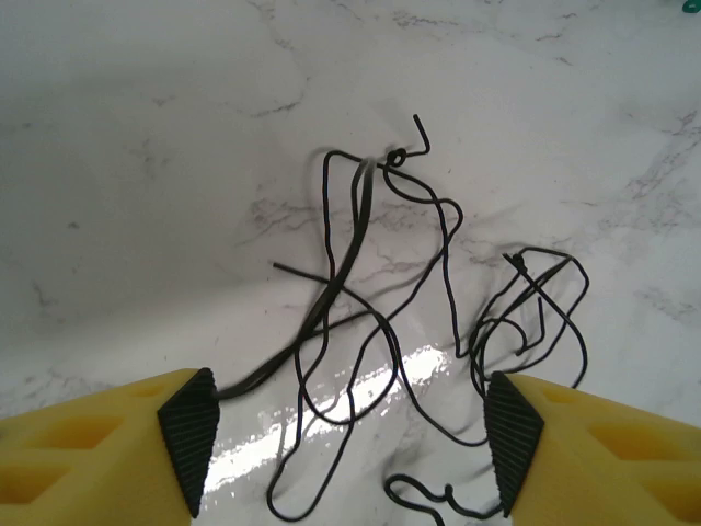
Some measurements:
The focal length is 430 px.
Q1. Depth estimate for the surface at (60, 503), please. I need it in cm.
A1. I'd estimate 5.2 centimeters.

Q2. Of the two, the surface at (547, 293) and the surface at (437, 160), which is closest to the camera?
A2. The surface at (437, 160) is closer.

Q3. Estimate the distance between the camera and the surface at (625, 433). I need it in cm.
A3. 7.0 centimeters, roughly.

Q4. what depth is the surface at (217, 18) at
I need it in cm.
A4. Roughly 14.3 centimeters.

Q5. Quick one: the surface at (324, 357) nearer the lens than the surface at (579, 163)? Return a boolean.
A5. True

